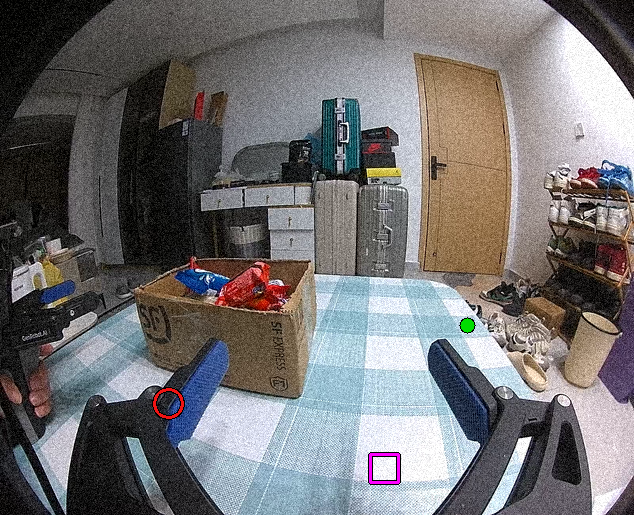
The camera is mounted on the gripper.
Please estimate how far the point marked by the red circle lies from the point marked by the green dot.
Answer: 421 millimetres
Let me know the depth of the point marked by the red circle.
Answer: 56 millimetres
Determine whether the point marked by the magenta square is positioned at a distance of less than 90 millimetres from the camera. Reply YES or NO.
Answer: NO
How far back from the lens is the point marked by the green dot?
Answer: 360 millimetres
